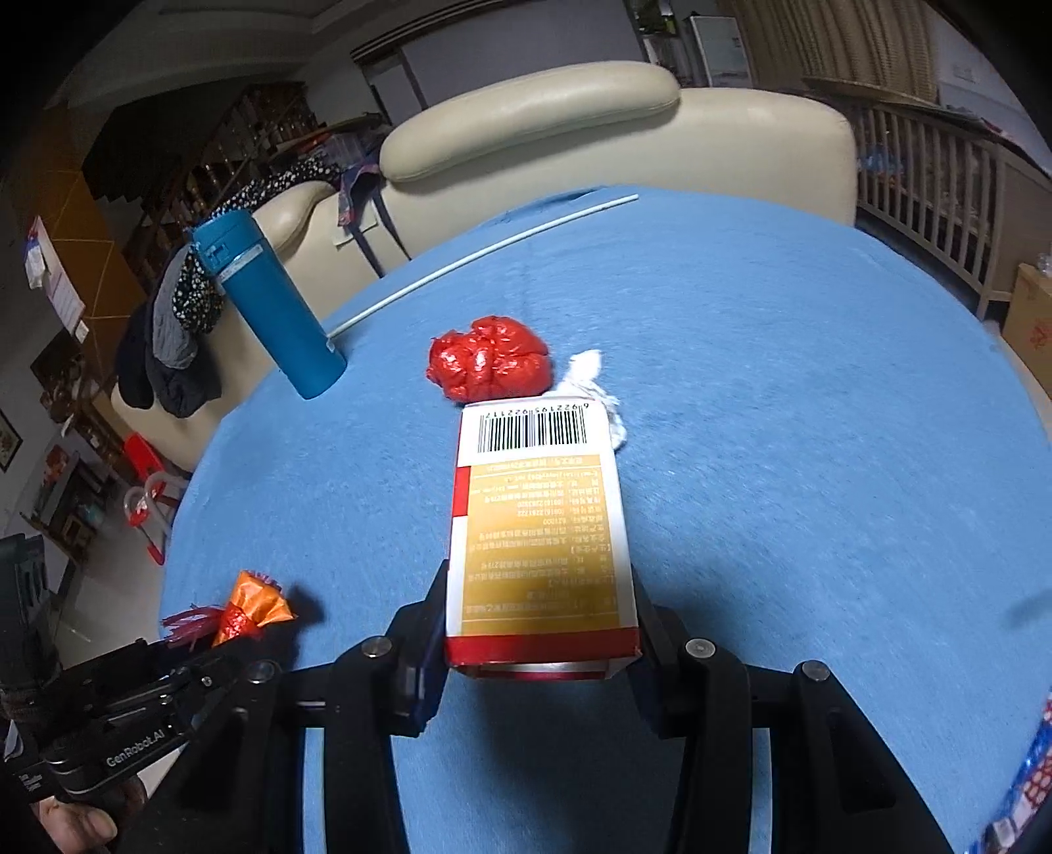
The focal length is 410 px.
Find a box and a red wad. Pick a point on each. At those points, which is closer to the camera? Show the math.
Box: pixel (540, 525), depth ≈ 10.1 cm
Red wad: pixel (490, 358), depth ≈ 24.6 cm
Comparison: 10.1 < 24.6
Closer: box
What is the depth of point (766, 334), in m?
0.240
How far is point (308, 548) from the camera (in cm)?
24.4
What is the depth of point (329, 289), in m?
0.717
